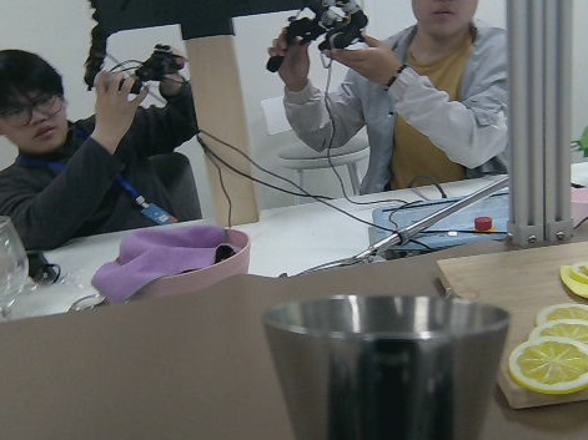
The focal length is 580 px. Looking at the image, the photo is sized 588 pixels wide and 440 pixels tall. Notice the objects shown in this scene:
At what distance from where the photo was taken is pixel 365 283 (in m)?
0.620

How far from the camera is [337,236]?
109.2 cm

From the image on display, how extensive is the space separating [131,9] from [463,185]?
78.9 centimetres

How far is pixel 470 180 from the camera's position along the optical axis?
1.345 meters

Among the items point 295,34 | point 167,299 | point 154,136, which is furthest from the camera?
point 154,136

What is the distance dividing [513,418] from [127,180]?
1276 mm

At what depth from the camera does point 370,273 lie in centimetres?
64.4

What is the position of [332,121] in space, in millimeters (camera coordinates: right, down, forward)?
(98, -249, 1455)

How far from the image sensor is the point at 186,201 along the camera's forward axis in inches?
65.79

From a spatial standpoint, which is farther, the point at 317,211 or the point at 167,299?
the point at 317,211

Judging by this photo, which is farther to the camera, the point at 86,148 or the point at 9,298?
the point at 86,148

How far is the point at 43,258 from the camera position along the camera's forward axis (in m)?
1.076

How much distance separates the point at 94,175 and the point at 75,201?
7.0cm

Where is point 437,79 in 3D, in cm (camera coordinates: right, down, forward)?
(34.0, -33.5, 135.2)

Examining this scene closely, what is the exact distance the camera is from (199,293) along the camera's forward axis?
0.659 m

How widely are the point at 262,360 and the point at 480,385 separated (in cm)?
36.9

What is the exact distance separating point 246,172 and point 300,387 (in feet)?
3.607

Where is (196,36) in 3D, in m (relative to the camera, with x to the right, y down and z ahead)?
(-0.194, -0.366, 1.167)

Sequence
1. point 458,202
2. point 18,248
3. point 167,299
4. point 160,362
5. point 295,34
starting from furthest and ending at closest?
point 295,34, point 458,202, point 18,248, point 167,299, point 160,362

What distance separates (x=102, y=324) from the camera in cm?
62.1

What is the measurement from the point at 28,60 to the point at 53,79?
6.0 centimetres

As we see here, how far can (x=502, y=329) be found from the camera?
0.149 m

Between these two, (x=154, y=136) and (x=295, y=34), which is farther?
(x=154, y=136)
